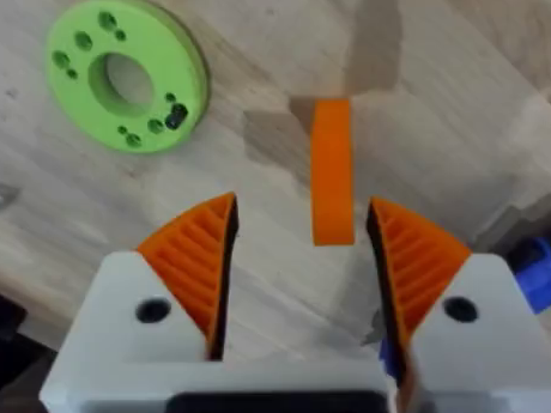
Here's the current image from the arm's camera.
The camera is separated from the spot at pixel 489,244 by 30.7cm.
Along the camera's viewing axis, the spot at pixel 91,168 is 31.3cm out.
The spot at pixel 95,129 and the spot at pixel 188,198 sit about 7.8cm from each other.
